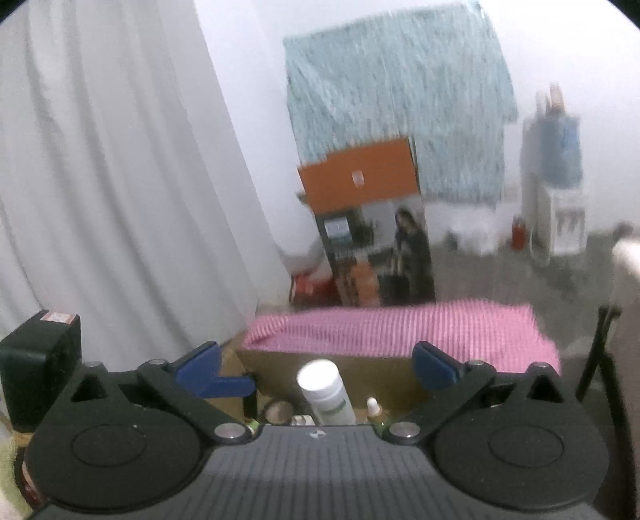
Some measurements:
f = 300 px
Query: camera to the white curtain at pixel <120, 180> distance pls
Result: 98.7 centimetres.
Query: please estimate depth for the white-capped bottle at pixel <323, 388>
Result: 32.3 centimetres.
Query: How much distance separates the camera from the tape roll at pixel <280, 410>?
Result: 42.0 centimetres.
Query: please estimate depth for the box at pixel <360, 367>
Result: 34.7 centimetres.
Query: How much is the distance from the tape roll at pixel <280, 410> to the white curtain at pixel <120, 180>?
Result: 112.3 centimetres.
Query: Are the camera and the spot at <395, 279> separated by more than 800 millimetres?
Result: Yes.
